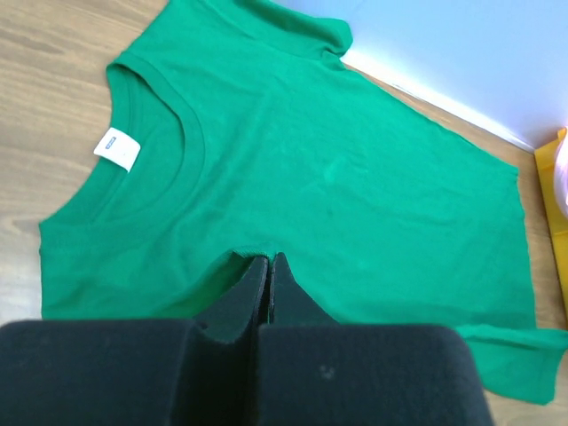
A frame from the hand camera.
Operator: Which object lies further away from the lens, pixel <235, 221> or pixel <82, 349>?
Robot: Pixel <235, 221>
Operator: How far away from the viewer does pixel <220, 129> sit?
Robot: Approximately 360 mm
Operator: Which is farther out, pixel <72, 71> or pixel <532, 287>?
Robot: Pixel <532, 287>
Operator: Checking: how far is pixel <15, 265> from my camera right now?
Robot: Approximately 252 mm
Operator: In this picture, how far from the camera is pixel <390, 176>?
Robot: Approximately 451 mm
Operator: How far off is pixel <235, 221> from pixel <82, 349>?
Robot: Approximately 306 mm
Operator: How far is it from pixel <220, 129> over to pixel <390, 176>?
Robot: Approximately 227 mm
